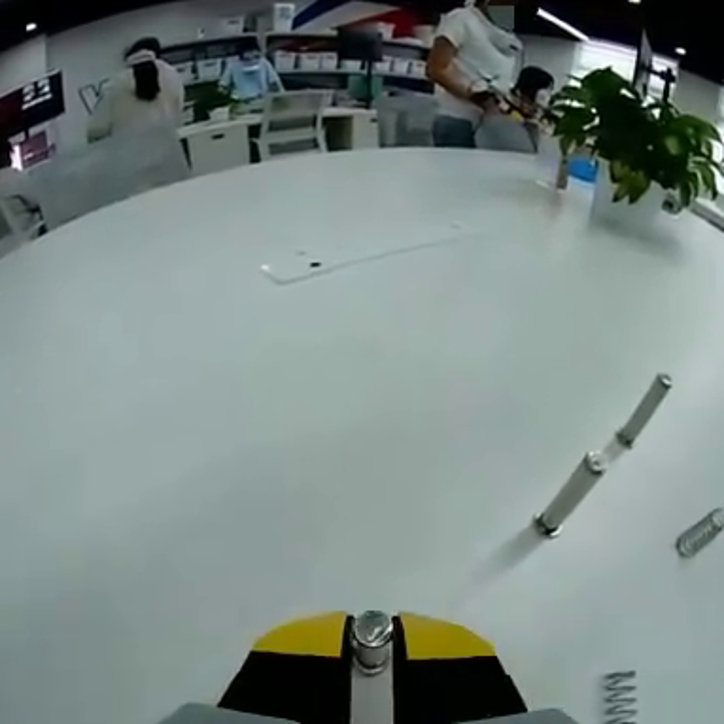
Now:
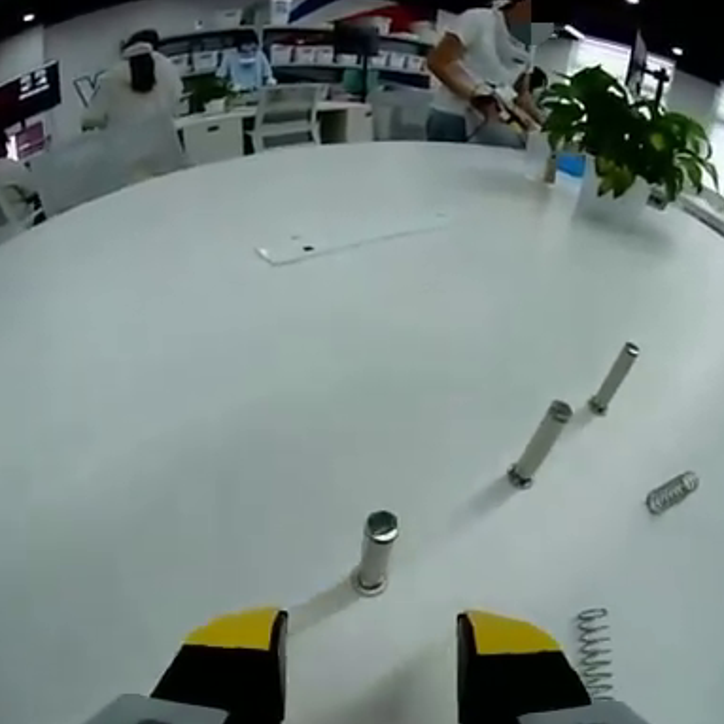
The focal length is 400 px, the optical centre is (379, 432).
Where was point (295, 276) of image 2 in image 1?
[303, 295]
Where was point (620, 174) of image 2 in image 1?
[636, 180]
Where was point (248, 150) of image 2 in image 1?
[254, 158]
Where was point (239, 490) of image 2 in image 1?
[243, 545]
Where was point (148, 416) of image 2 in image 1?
[145, 458]
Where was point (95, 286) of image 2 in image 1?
[92, 306]
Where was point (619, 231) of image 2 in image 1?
[632, 239]
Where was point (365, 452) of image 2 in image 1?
[381, 502]
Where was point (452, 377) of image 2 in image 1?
[473, 411]
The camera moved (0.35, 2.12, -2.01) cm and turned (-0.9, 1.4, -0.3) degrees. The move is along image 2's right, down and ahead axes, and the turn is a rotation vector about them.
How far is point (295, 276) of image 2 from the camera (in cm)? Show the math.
Same point in image 1: (303, 295)
Lens distortion: too large to triangulate
Depth ≈ 34.5 cm
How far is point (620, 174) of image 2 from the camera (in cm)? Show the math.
Same point in image 1: (636, 180)
Lens distortion: too large to triangulate
Depth ≈ 51.7 cm
